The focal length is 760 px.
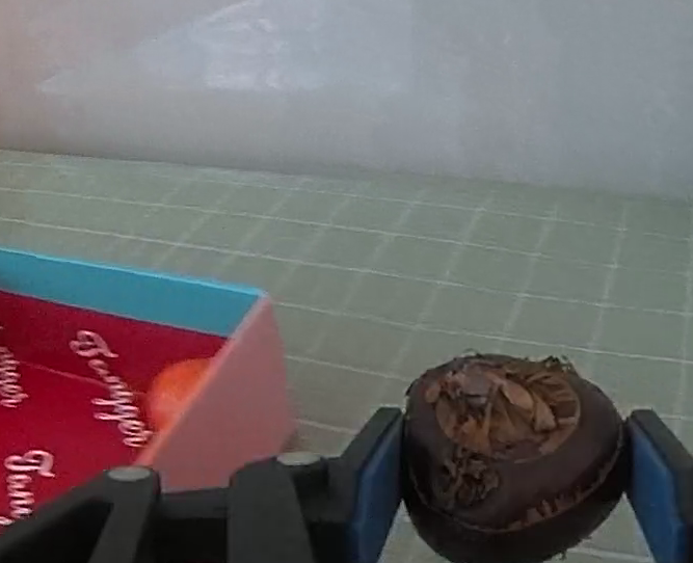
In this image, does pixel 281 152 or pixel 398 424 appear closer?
pixel 398 424

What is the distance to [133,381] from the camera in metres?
0.301

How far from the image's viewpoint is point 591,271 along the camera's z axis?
345 mm

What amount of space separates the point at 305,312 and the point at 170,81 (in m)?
0.263

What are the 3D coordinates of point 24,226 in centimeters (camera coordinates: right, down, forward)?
(-20.3, -3.1, 45.3)

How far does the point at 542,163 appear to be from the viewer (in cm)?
43.9

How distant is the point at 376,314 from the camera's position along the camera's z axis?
337mm

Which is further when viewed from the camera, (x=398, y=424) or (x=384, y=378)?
(x=384, y=378)

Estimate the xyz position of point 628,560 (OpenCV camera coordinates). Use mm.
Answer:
(80, 84, 208)

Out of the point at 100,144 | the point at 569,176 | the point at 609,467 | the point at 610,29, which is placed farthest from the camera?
the point at 100,144

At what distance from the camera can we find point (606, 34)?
1.266 feet

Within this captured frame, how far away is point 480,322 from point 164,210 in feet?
0.706

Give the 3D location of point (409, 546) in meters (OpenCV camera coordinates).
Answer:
(0.017, 0.081, 0.228)

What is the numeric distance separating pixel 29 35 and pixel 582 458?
59.6 centimetres

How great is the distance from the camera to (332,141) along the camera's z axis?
0.495 m

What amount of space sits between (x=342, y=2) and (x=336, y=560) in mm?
406

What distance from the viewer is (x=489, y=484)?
105 mm

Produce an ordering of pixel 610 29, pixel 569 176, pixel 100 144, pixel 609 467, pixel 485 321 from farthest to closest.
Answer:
pixel 100 144 > pixel 569 176 > pixel 610 29 > pixel 485 321 > pixel 609 467

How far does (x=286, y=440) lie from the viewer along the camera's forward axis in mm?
269

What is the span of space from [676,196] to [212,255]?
0.260 m

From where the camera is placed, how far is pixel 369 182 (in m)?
0.450

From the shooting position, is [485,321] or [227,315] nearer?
[227,315]

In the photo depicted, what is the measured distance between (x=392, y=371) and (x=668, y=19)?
0.238 metres
